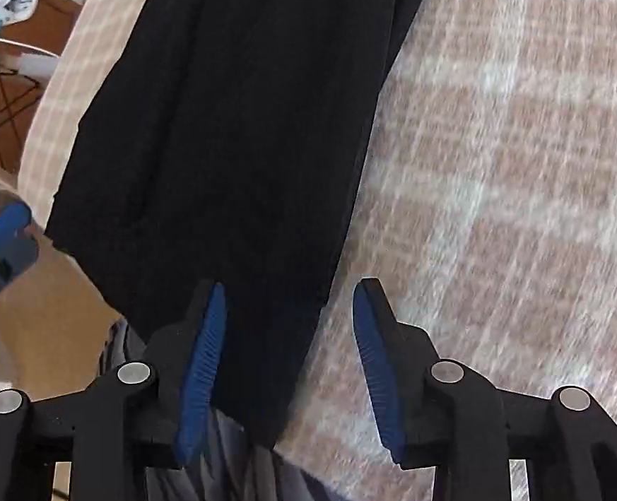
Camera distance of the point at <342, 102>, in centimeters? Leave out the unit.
14.6
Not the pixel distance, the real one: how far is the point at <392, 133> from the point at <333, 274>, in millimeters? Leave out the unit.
49
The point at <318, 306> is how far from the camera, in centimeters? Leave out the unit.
14.0
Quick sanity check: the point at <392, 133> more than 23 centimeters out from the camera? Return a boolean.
False
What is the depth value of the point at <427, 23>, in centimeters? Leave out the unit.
13.2
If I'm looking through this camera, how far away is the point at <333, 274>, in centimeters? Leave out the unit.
14.0
